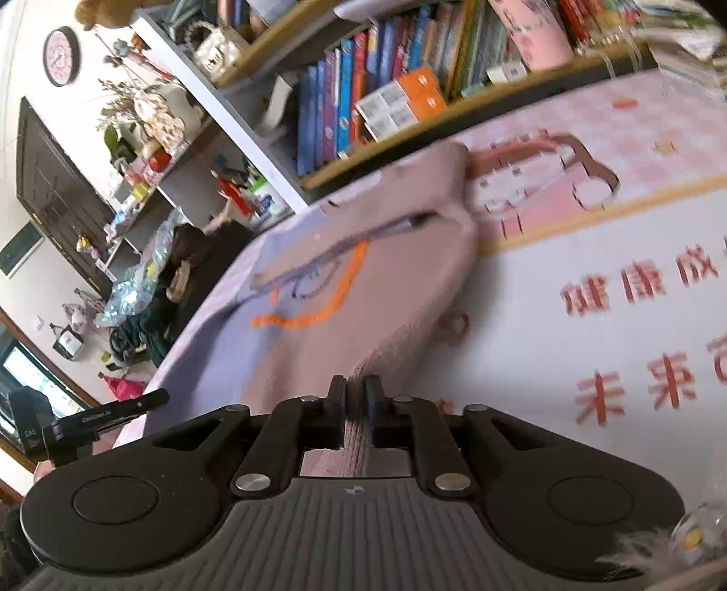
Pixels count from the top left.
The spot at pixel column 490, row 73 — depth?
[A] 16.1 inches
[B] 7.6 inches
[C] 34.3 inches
[A] 16.1 inches
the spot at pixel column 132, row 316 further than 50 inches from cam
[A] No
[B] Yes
[A] No
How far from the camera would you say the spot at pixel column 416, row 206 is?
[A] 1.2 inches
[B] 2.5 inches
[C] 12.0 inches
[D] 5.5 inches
[C] 12.0 inches
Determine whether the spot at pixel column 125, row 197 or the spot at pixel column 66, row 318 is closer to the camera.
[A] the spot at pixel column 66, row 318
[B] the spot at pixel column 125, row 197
[B] the spot at pixel column 125, row 197
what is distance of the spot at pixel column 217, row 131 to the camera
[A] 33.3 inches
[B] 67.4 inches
[A] 33.3 inches
